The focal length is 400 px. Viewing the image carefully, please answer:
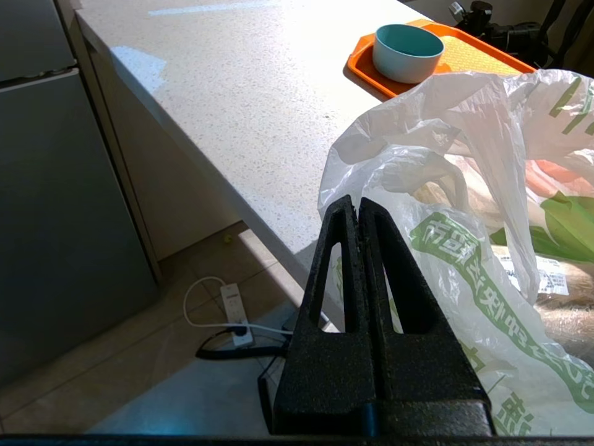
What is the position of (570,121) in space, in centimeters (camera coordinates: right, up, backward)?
(25.5, 9.5, -35.2)

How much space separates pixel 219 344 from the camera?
117.9 cm

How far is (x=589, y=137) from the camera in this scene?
35.5cm

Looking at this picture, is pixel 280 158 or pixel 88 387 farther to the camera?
pixel 88 387

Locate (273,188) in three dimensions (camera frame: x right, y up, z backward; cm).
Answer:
(-2.5, 4.0, -46.2)

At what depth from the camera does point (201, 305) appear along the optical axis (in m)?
1.256

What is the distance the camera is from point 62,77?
2.202 ft

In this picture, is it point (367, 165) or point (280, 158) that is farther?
point (280, 158)

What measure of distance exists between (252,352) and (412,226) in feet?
3.209

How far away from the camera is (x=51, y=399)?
106.5cm

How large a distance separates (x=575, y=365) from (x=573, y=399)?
0.024 meters

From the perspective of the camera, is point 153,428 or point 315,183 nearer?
point 315,183

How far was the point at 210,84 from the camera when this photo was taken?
587mm

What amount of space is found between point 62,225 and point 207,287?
527mm

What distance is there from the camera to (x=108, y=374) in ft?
3.655

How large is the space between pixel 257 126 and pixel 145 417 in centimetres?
87.8

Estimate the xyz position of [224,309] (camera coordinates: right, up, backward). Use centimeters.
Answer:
(-22.0, -26.7, -125.4)

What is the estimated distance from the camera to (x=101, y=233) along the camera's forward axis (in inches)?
36.72

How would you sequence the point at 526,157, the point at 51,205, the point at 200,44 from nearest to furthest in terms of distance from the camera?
the point at 526,157 → the point at 200,44 → the point at 51,205

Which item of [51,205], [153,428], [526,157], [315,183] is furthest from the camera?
[153,428]

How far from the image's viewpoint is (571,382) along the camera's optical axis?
244 millimetres

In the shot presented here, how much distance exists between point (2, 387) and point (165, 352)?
392 mm

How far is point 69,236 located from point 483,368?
887mm
